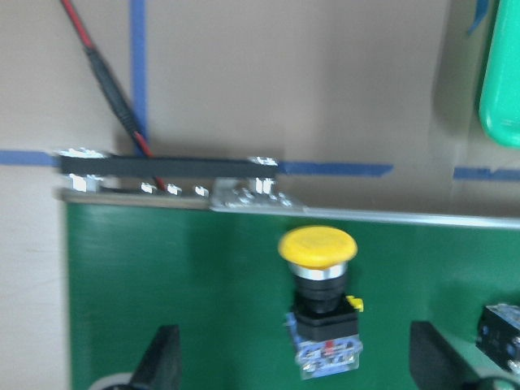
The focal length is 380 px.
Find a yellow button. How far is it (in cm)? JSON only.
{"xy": [311, 247], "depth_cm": 20.9}
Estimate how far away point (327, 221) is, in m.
0.21
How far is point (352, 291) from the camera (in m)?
0.23
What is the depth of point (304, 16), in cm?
26.2
